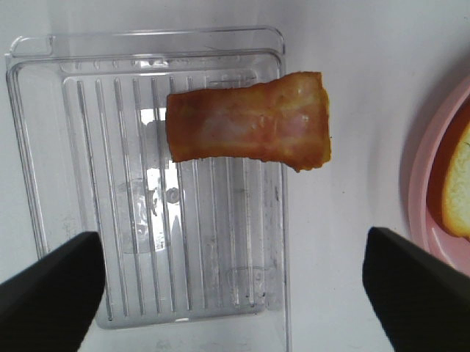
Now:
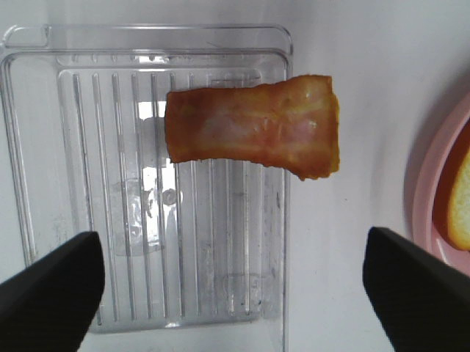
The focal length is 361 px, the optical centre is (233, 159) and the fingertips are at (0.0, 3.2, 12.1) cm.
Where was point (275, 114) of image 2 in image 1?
[270, 111]
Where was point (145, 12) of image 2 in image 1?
[144, 18]
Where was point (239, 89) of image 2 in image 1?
[235, 89]
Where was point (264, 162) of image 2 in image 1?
[261, 157]
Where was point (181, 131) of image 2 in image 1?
[181, 131]
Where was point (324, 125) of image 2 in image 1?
[316, 119]
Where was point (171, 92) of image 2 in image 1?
[171, 95]
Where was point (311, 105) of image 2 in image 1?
[303, 101]
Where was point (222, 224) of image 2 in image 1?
[225, 219]
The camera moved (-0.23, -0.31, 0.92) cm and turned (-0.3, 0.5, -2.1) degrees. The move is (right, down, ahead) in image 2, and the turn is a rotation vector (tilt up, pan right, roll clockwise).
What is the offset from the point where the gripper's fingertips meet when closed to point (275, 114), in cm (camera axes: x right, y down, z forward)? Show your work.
Match in image 1: (270, 111)
Lens distortion: small
Without the rotation = (270, 111) rotated by (0.3, -0.5, 2.1) degrees = (269, 110)
Parallax in x = 269 - 275 = -6 px, too small to triangulate
Depth ~ 18.3 cm
Right of the camera = (x - centre x) * depth / focal length = (275 - 233) * 18.3 / 361 = 2.1 cm
Down from the camera = (y - centre y) * depth / focal length = (114 - 159) * 18.3 / 361 = -2.3 cm
Offset = (right, down, depth) - fingertips = (2.1, -2.3, 18.3) - (0.0, 3.2, 12.1) = (2.1, -5.5, 6.2) cm
Between the fingers? no
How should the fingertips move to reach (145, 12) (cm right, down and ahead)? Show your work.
Match in image 1: (144, 18)
Lens distortion: small
Without the rotation = (144, 18) rotated by (0.3, -0.5, 2.1) degrees = (146, 12)
Parallax in x = 146 - 145 = 1 px, too small to triangulate
Depth ~ 20.9 cm
Right of the camera = (x - centre x) * depth / focal length = (145 - 233) * 20.9 / 361 = -5.1 cm
Down from the camera = (y - centre y) * depth / focal length = (12 - 159) * 20.9 / 361 = -8.5 cm
Offset = (right, down, depth) - fingertips = (-5.1, -8.5, 20.9) - (0.0, 3.2, 12.1) = (-5.1, -11.7, 8.8) cm
Between the fingers? no
